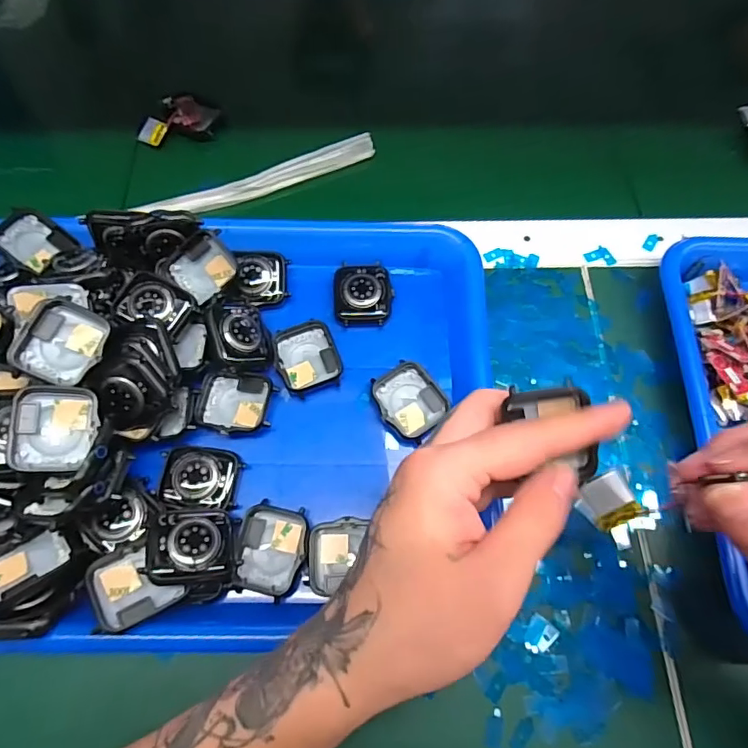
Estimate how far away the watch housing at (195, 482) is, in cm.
28.8
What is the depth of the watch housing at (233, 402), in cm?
30.6
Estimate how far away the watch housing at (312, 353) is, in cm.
31.7
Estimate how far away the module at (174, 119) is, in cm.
39.6
